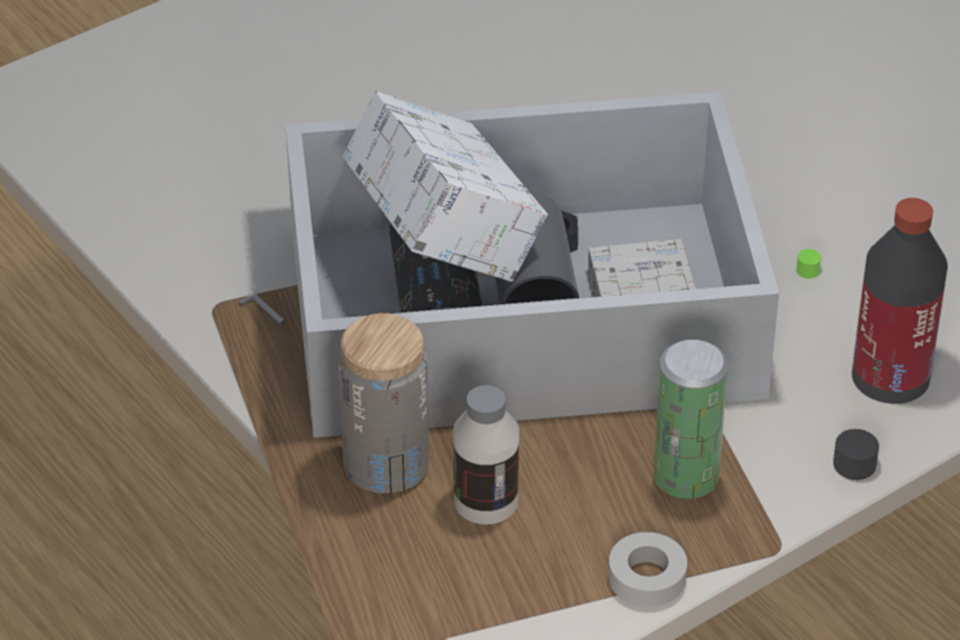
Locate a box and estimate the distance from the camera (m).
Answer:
(444, 187), 2.191 m

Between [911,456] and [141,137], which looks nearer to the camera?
[911,456]

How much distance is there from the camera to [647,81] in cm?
260.8

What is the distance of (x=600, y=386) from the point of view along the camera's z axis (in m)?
2.265

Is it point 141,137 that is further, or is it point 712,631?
point 712,631

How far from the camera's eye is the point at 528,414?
2.278m

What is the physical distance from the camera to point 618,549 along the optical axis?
2.152 metres

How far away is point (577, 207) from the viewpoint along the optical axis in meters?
2.459

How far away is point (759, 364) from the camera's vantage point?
7.445ft

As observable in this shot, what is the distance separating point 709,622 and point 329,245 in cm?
89.2

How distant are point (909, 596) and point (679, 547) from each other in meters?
1.061

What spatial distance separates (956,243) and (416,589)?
0.621 meters

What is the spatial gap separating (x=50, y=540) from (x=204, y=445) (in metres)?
0.228

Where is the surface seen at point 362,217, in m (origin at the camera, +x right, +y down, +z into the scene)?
(-0.104, -0.091, 2.437)

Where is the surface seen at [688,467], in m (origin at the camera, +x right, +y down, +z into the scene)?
(0.165, 0.117, 2.185)

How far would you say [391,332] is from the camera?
215.0 cm

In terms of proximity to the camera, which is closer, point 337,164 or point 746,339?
point 746,339

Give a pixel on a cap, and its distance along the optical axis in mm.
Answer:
(856,454), 2220 mm

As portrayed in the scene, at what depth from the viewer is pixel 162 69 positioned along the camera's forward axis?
262.2 centimetres
